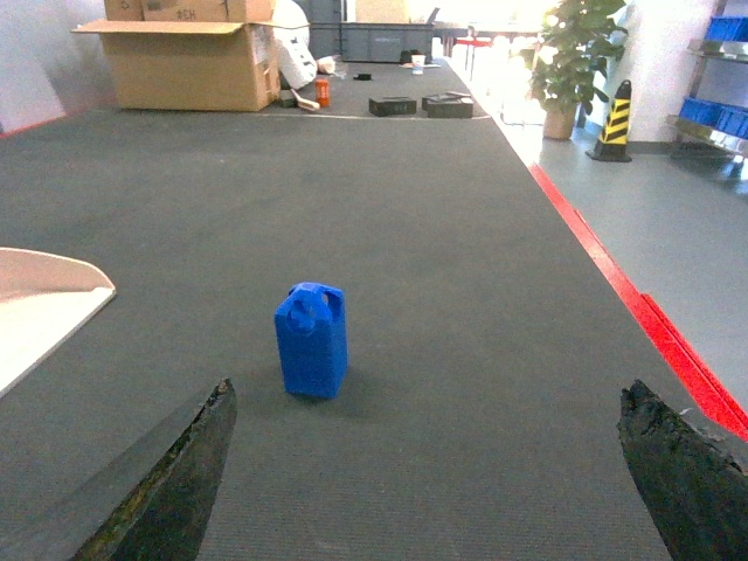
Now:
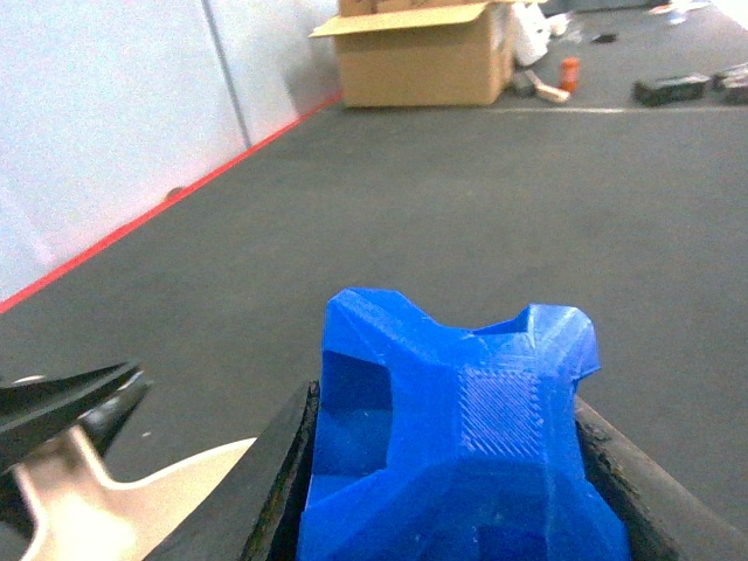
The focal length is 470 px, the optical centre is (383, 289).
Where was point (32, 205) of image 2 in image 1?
out of view
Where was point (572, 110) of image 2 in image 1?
[321, 116]
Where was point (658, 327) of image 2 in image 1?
[339, 223]
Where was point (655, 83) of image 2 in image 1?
[381, 99]
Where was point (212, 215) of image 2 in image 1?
out of view
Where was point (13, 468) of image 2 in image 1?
out of view
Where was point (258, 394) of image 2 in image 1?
out of view
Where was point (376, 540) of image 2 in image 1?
out of view
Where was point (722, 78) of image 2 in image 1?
[426, 100]
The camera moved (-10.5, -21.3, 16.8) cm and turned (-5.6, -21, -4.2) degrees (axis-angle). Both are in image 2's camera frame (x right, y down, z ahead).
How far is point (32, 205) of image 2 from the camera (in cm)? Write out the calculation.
Match in image 1: out of view, so can't triangulate
Estimated depth: about 83.1 cm
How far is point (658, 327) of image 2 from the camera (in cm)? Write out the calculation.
Match in image 1: (339, 223)
Lens distortion: small
Without the rotation = (339, 223) rotated by (5.6, 21, 4.2) degrees = (523, 175)
Parallax in y = 175 - 327 = -152 px
Pixels from centre = 175 - 289 = -114 px
Depth = (focal length * move down - pixels from centre * move ahead) / parallax = (470 * (-21.3) - (-114) * 16.8) / (-152) = (-10011 - (-1915.2)) / (-152) = -8095.8 / (-152) = 53.3 cm
